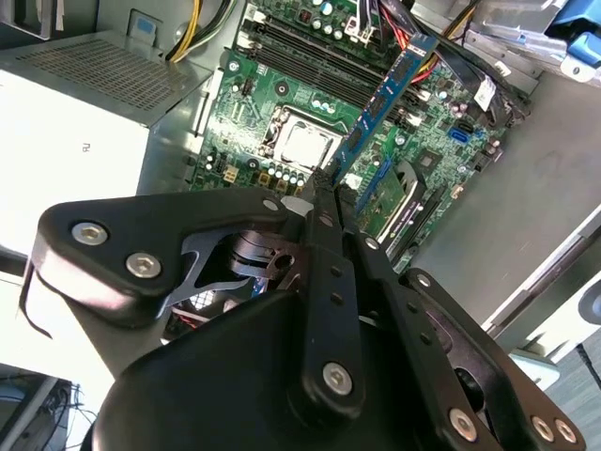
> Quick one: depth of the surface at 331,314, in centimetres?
7.8 cm
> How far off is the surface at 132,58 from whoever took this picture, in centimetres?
26.5 cm
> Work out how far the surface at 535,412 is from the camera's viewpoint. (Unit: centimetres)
8.1 cm
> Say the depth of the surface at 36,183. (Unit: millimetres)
207 mm
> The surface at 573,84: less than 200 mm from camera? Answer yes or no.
no
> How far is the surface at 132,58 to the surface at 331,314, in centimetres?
26.4 cm
